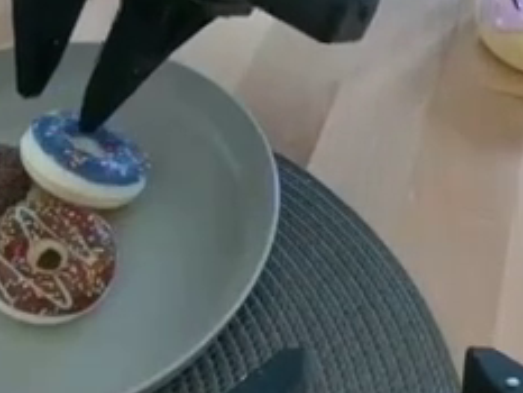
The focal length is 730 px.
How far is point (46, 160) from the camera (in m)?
0.27
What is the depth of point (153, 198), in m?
0.31
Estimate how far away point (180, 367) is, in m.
0.24
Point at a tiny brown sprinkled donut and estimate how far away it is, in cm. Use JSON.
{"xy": [50, 243], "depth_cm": 26.6}
